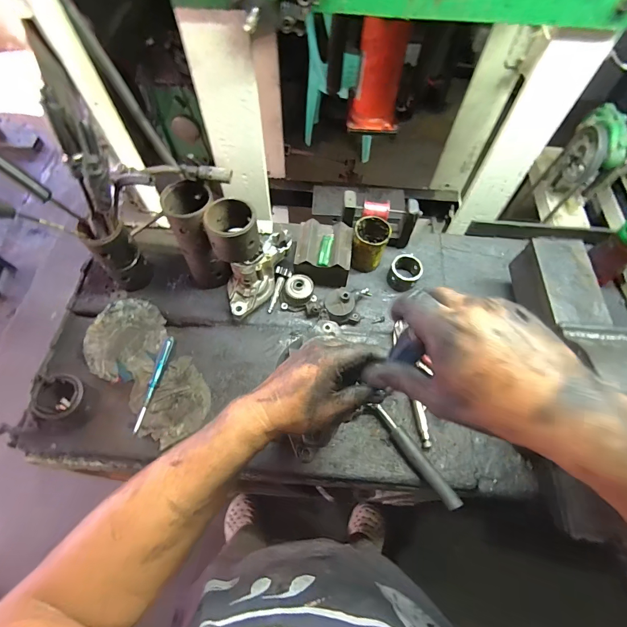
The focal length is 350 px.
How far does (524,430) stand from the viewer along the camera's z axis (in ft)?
0.705

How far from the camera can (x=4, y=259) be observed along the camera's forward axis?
2.075 metres

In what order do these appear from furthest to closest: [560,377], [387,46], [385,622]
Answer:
[387,46]
[385,622]
[560,377]

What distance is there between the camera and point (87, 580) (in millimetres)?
281

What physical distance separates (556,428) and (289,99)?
7.530 ft

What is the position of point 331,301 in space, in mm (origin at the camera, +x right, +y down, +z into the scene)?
(40, -25, 744)

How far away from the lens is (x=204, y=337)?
0.753 metres

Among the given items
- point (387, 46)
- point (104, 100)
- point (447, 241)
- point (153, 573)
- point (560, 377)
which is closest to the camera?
point (560, 377)

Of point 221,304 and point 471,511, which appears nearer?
point 221,304

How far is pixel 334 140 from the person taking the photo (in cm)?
225.5

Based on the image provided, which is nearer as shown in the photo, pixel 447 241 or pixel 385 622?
pixel 385 622

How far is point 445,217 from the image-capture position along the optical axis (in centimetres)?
137.0

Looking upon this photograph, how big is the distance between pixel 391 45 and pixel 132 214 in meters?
0.701

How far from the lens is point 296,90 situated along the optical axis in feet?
6.660

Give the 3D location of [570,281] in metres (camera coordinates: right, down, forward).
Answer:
(0.476, -0.059, 0.645)

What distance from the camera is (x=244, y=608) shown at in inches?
11.27

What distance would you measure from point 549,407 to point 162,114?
2218 mm

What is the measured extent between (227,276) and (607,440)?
704 millimetres

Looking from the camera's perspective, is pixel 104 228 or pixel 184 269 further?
pixel 184 269

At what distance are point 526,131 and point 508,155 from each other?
5.5 centimetres

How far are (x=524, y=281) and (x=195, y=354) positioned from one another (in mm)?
700

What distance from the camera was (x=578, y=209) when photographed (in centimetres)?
101.7

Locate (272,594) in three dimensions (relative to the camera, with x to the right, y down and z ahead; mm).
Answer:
(-35, 243, 302)
